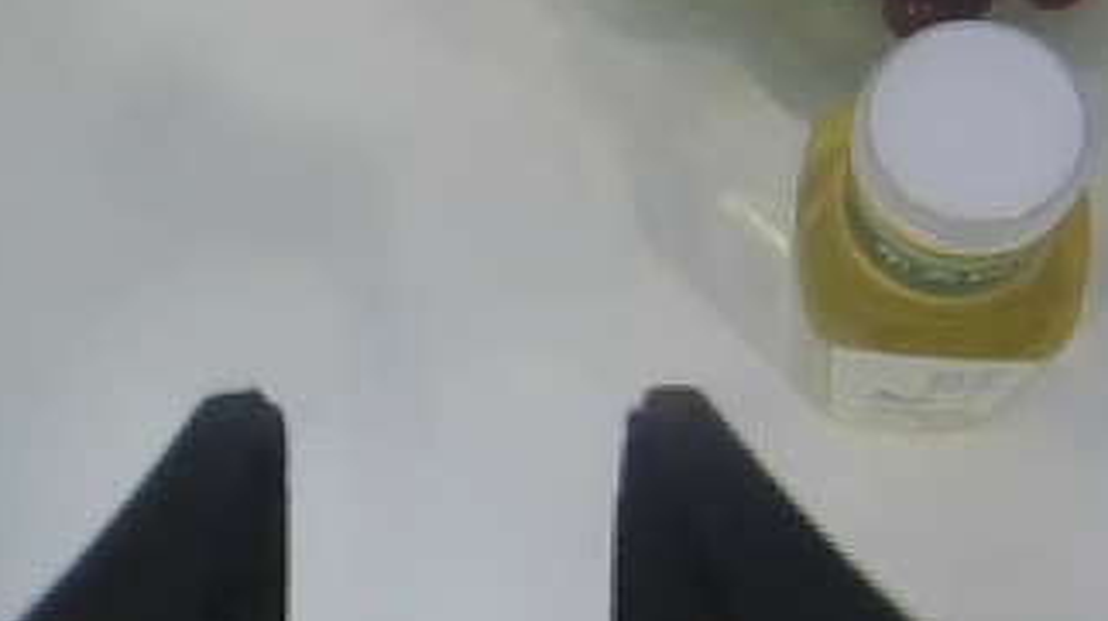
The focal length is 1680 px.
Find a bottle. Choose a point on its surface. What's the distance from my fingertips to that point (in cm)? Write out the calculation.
Where the fingertips would meet: pixel (448, 508), depth ≈ 12.0 cm
Bottle: pixel (945, 221), depth ≈ 30.0 cm
Forward = object depth − fingertip depth = 30.0 − 12.0 = 18.0 cm
Right of the fingertips ≈ 9.1 cm
Down from the fingertips ≈ -0.4 cm
Total distance = √(forward² + right² + down²) = √(18.0² + 9.1² + (-0.4)²) = 20.2 cm
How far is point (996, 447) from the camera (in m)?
0.475
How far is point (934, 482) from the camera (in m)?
0.475
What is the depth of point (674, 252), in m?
0.511
